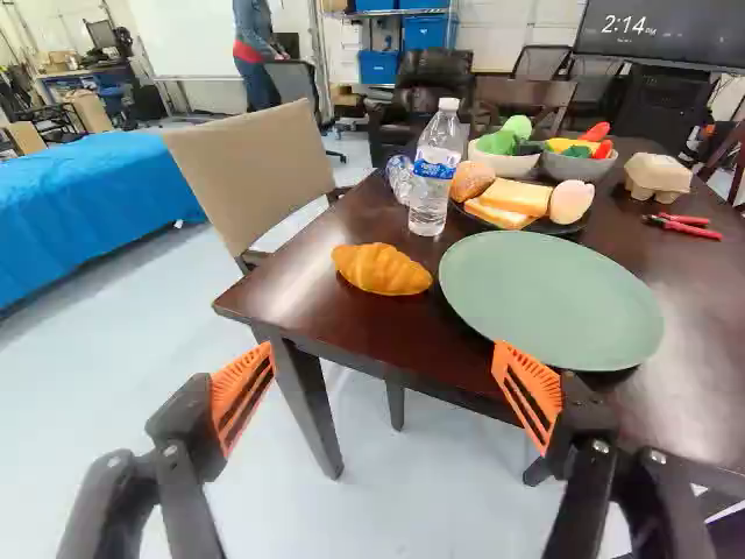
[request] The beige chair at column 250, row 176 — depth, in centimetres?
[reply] 73.6 centimetres
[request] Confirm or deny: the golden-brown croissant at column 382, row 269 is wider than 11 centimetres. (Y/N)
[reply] N
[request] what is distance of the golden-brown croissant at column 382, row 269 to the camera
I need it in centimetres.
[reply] 34.8 centimetres
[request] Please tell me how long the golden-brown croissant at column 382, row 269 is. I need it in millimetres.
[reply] 124 millimetres
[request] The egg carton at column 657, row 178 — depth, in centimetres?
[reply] 55.1 centimetres
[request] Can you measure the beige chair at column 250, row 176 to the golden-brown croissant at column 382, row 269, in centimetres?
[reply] 58.9 centimetres
